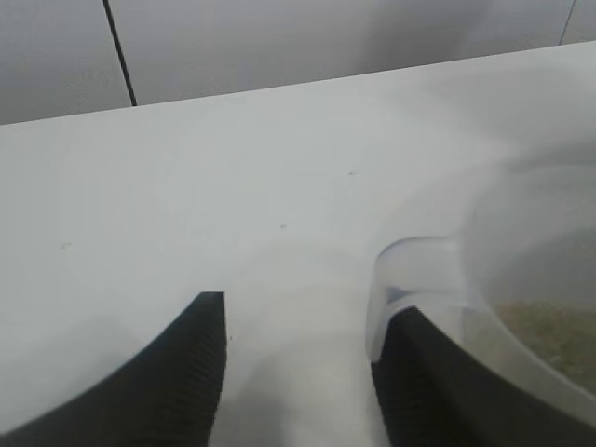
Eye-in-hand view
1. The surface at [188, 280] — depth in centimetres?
The surface at [188, 280] sits about 20.7 centimetres away.
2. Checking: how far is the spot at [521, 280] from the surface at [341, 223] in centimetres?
Around 8.3 centimetres, point to point.
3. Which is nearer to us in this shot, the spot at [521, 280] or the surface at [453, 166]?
The spot at [521, 280] is nearer.
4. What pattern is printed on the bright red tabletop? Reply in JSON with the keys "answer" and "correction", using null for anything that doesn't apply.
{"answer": null, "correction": "The tabletop is white, not bright red, and it has no printed pattern, just a few small marks."}
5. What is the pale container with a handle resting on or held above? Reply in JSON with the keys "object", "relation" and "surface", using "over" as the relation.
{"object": "pale container with a handle", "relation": "over", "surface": "white tabletop"}
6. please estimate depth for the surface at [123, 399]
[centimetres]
7.1 centimetres.
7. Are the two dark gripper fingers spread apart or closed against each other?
spread apart
